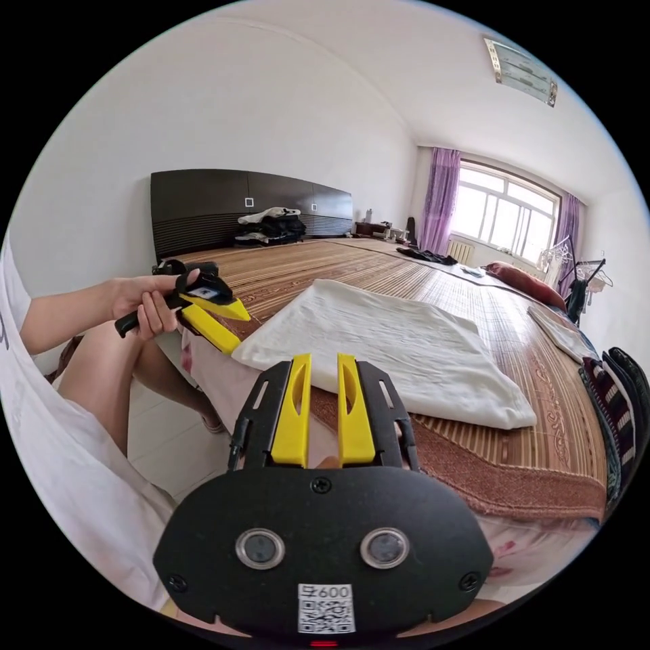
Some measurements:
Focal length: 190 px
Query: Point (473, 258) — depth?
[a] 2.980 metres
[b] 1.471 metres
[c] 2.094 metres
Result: a
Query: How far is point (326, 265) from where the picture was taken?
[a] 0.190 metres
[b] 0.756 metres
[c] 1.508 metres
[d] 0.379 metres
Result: b
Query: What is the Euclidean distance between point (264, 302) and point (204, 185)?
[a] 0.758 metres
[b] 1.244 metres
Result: b
